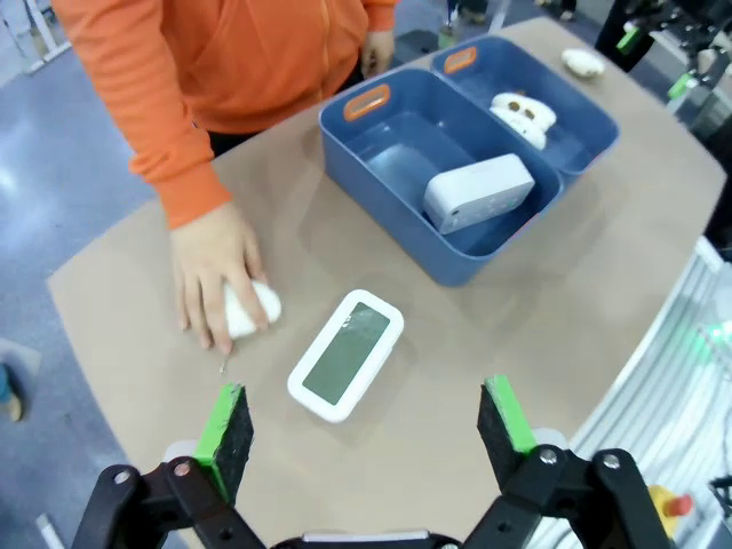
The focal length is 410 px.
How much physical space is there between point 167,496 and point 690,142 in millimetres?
1067

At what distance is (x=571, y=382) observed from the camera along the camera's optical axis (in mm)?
465

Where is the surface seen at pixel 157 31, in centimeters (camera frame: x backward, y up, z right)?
(-34.3, 26.3, -22.0)

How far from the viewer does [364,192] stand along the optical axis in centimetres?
50.1

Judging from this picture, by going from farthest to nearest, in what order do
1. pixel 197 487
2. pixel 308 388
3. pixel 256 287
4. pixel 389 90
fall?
pixel 389 90 → pixel 256 287 → pixel 308 388 → pixel 197 487

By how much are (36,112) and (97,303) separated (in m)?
2.379

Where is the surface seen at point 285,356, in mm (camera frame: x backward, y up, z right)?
(-456, -85, -90)

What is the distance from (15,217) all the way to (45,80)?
3.898 feet

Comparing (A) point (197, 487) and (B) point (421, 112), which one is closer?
(A) point (197, 487)

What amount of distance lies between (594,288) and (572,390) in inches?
6.01

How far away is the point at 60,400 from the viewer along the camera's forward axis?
1205mm

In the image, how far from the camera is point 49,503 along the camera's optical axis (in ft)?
3.411

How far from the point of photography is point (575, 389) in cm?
46.1

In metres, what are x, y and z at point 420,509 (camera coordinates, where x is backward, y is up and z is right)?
(-0.396, -0.245, 0.058)

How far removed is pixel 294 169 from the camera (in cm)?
56.2

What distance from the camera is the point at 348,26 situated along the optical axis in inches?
23.65

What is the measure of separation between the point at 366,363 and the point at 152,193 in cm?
154.9

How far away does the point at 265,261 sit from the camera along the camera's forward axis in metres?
0.502

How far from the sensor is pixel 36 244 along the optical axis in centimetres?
145.0

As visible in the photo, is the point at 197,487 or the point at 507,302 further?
the point at 507,302

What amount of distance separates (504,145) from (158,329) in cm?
50.3

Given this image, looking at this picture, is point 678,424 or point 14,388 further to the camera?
point 14,388

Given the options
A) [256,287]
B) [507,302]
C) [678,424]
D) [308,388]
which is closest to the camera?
[308,388]
